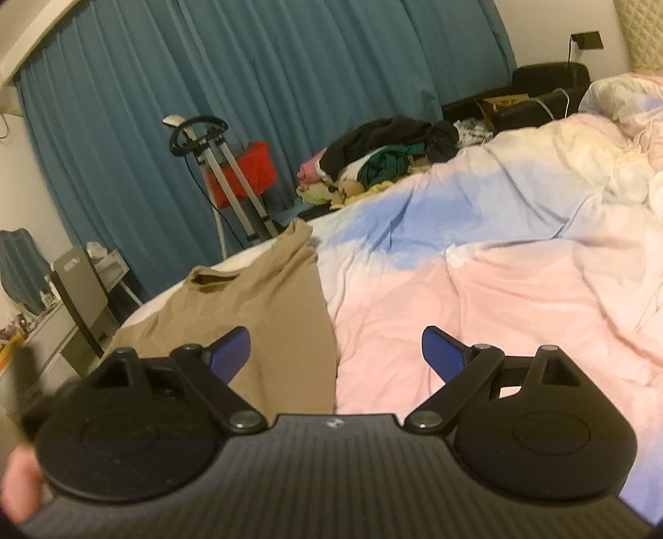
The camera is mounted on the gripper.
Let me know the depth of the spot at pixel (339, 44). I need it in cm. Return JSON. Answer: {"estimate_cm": 134.4}
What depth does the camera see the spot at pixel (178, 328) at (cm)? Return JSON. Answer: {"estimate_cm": 48.6}
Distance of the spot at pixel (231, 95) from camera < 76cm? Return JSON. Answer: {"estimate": false}
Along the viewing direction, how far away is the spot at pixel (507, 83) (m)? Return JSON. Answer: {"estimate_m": 1.490}
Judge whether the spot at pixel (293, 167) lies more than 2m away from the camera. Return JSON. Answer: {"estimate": false}
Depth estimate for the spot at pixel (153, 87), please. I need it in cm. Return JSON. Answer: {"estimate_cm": 129.3}
